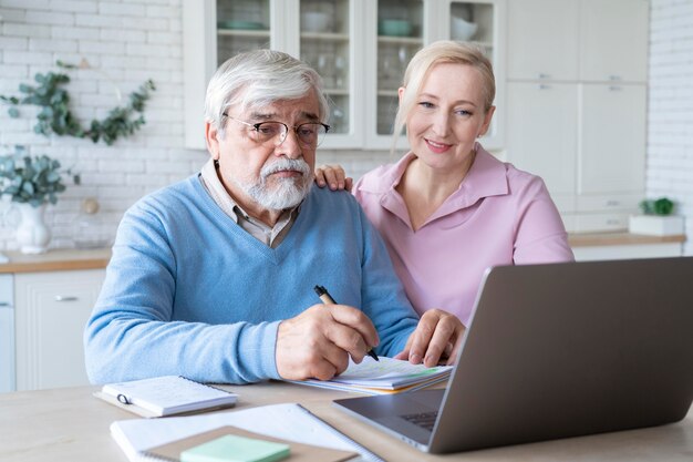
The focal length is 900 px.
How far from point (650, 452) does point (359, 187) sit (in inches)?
59.9

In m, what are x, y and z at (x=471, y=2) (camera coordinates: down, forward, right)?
(-1.27, 4.99, 0.69)

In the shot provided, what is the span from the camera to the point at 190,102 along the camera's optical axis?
4.59 meters

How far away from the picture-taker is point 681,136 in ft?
17.7

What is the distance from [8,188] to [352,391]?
9.90ft

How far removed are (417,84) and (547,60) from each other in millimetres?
2927

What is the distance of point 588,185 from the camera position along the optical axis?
539cm

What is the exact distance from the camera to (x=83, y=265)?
401 centimetres

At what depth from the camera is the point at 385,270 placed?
2.32m

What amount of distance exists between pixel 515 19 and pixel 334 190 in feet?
10.0

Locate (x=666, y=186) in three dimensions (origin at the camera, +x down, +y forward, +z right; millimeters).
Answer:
(-272, 5508, 1965)

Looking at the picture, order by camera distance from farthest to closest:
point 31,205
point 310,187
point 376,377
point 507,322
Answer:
point 31,205, point 310,187, point 376,377, point 507,322

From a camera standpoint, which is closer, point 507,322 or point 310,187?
point 507,322

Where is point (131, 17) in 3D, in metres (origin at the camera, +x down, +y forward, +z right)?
(-1.08, 4.54, -1.09)

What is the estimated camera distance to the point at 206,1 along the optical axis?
14.3 feet

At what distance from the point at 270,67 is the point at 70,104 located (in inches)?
105

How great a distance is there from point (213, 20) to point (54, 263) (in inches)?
55.3

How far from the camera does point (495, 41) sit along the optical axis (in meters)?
5.01

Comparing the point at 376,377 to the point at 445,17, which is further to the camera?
the point at 445,17

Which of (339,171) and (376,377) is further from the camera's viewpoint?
(339,171)

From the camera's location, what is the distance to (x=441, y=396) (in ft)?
5.08

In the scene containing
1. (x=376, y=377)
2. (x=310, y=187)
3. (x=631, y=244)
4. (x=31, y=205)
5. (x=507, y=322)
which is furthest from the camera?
(x=631, y=244)

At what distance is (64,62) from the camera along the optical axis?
4.42 meters
